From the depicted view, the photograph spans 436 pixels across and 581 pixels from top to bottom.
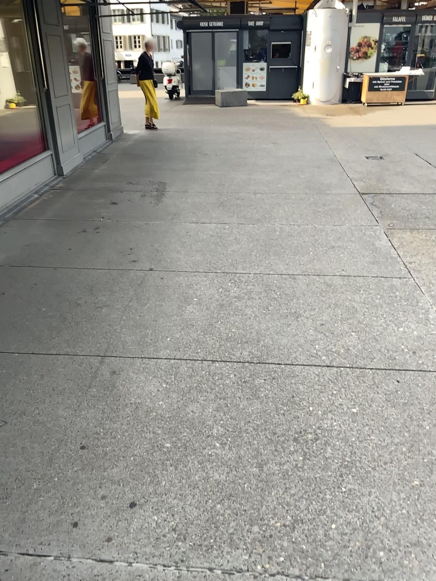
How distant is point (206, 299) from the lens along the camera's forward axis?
3.12m

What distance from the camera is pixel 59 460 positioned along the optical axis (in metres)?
1.88

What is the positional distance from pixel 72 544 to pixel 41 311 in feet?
5.62

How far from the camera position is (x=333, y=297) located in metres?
3.12

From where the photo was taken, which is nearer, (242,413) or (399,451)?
(399,451)

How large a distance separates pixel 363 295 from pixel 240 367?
115 cm

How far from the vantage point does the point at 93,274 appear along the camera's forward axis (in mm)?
3488

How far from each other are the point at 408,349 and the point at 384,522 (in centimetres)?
114

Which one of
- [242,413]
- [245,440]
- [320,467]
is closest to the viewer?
[320,467]

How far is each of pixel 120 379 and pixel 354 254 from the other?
221 cm

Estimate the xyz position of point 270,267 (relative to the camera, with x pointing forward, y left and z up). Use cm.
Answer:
(357, -39, 12)

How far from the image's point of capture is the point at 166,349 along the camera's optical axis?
8.52 ft

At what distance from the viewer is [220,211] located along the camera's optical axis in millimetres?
4773

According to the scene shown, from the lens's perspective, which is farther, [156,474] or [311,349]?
[311,349]

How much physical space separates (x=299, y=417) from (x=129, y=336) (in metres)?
1.09

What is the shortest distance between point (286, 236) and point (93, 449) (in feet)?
8.88

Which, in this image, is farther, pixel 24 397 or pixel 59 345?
pixel 59 345

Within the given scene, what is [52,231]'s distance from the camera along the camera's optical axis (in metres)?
4.35

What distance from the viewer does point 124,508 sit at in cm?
169

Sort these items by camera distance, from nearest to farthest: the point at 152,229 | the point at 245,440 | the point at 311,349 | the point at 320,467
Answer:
the point at 320,467, the point at 245,440, the point at 311,349, the point at 152,229

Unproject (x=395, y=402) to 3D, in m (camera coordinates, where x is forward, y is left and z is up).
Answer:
(2.19, -0.81, -0.53)

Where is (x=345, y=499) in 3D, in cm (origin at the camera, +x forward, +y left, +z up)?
(172, -46, -76)

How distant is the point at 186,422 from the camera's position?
6.85ft
